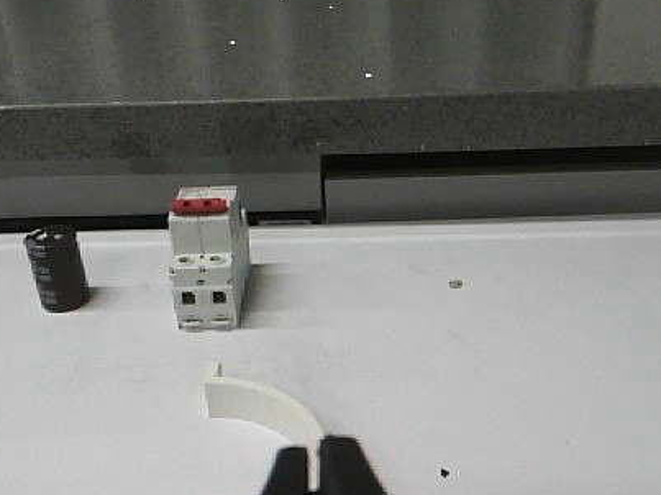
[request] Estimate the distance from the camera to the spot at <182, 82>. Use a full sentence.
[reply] The picture puts the spot at <182, 82> at a depth of 0.573 m.
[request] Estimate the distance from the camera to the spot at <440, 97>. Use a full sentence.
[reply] The picture puts the spot at <440, 97> at a depth of 0.524 m.
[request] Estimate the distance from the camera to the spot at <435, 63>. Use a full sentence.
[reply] The picture puts the spot at <435, 63> at a depth of 0.587 m.
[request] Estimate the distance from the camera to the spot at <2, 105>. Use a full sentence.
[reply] The picture puts the spot at <2, 105> at a depth of 0.541 m.
